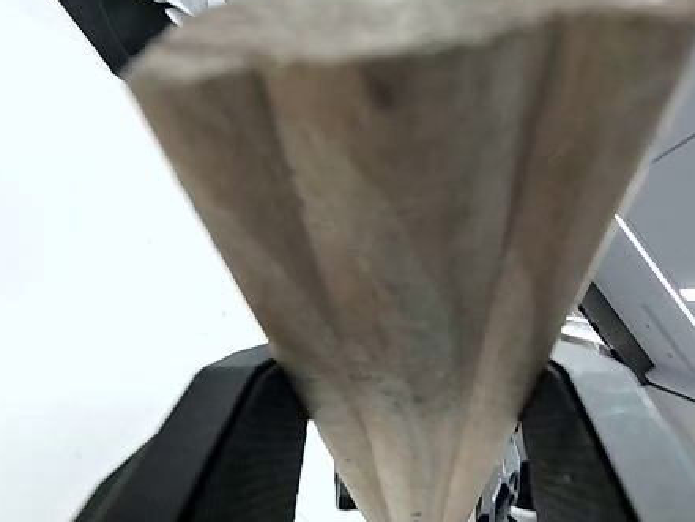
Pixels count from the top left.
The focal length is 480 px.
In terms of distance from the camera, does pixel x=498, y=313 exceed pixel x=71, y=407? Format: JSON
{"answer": false}
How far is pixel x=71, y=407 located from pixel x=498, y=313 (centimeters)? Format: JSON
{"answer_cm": 25.5}
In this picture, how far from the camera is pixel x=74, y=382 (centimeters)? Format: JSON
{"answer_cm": 26.5}
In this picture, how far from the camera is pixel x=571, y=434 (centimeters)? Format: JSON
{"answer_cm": 5.9}
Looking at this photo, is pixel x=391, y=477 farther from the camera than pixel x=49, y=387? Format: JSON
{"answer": false}
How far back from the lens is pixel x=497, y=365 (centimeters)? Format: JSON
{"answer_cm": 6.8}
